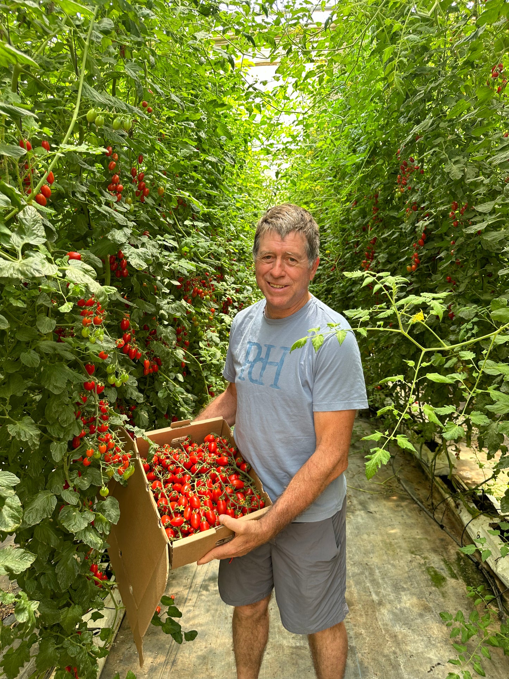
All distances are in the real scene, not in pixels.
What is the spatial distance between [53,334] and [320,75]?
281 centimetres

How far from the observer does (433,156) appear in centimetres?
192

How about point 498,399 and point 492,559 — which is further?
point 492,559

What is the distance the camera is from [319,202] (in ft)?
16.1

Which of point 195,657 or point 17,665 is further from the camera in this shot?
point 195,657

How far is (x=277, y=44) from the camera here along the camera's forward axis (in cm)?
269

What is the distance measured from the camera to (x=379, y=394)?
355 centimetres

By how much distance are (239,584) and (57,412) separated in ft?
3.64

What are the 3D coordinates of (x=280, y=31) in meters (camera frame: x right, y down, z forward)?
(0.14, -1.67, 2.45)

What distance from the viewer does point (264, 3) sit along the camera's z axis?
2.17m

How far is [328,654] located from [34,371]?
1436 mm

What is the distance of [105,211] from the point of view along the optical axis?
1166 millimetres

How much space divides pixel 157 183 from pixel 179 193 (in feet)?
0.62

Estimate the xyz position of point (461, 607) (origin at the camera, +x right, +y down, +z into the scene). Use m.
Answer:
(0.99, 1.28, 2.16)

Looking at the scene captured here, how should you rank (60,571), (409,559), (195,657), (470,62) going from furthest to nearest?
(409,559)
(195,657)
(470,62)
(60,571)

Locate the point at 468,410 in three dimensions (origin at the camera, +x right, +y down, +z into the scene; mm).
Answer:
(1060, 350, 2225)

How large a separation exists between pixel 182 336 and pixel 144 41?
111 cm

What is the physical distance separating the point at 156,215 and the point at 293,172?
3.71 m

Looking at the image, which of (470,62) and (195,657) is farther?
(195,657)

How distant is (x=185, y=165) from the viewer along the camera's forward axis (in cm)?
201

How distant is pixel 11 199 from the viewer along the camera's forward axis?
791mm

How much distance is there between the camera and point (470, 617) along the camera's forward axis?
1779 millimetres

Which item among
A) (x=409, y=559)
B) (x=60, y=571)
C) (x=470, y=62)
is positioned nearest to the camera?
(x=60, y=571)
